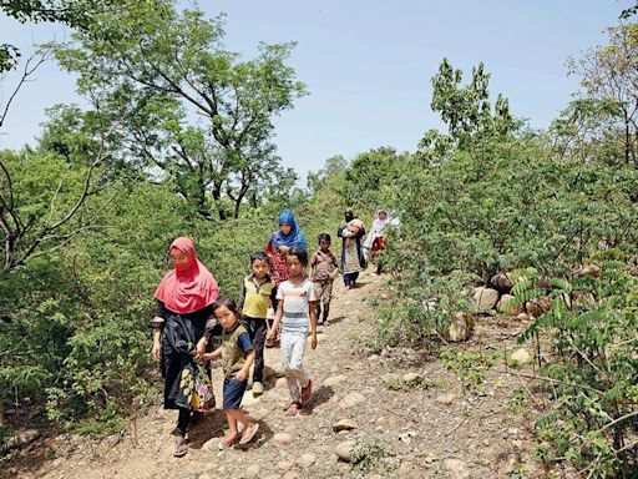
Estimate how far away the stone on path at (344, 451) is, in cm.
385.6
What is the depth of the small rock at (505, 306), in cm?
608.2
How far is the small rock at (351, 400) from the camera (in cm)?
462.1
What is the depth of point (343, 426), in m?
4.234
